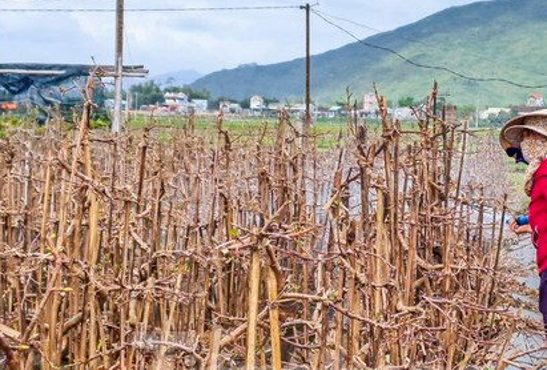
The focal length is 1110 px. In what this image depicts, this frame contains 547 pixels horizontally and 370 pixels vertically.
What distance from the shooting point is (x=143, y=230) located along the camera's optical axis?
6.03 metres

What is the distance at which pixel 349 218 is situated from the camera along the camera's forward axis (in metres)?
4.67

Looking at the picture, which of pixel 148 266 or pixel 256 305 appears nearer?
pixel 256 305

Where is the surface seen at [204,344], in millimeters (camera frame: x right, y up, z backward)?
(-328, -755, -5305)

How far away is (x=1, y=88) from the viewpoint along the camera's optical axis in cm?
1737

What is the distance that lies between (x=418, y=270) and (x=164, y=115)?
12.5 meters

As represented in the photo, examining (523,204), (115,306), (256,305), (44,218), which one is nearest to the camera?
(256,305)

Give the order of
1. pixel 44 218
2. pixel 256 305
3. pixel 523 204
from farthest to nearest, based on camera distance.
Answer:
pixel 523 204 → pixel 44 218 → pixel 256 305

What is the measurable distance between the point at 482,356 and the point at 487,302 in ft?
3.30

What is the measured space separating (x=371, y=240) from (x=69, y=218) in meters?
1.29

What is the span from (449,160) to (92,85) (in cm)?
276

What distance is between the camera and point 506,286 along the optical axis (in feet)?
23.1

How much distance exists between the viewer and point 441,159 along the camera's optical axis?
6106 millimetres

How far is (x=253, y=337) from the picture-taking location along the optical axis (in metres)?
2.87

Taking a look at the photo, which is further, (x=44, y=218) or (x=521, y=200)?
(x=521, y=200)

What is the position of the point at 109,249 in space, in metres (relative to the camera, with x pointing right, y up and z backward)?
(-0.70, -0.28, -4.78)

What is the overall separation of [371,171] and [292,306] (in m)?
1.38

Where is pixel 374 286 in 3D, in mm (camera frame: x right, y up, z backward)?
(352, -354, -3859)

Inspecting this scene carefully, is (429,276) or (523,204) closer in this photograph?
(429,276)

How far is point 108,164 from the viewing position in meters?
9.25

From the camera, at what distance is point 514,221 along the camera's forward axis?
6.36 meters

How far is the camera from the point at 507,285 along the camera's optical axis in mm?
7012

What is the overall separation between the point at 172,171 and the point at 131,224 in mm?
3676
